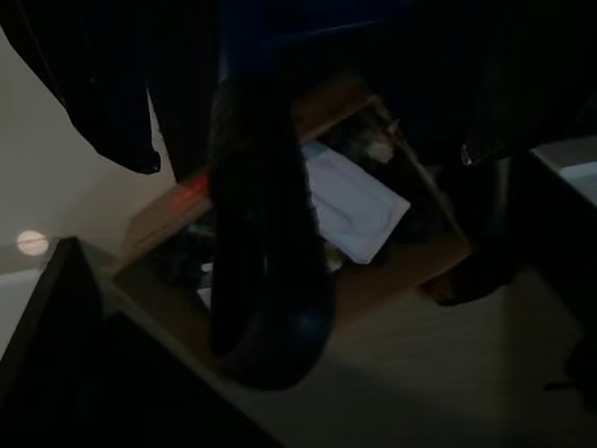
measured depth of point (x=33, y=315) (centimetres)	65.4
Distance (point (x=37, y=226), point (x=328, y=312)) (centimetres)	83.2
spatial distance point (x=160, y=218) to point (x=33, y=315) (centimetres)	20.6
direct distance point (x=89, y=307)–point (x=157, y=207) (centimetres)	21.3
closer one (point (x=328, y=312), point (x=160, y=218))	point (x=328, y=312)
